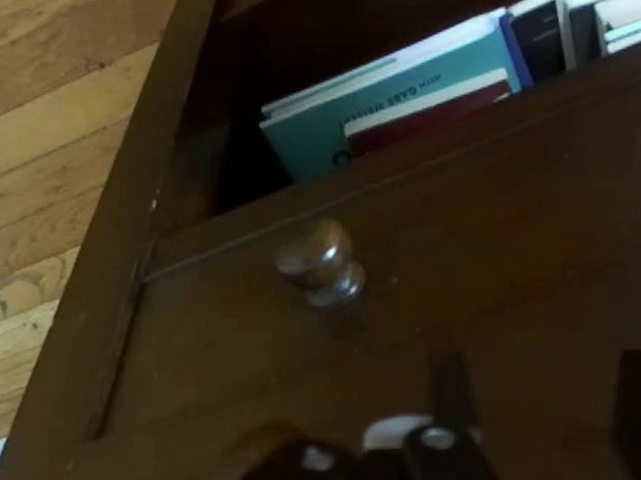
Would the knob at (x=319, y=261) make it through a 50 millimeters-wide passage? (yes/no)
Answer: yes
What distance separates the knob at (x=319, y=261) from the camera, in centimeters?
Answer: The depth is 26 centimeters.
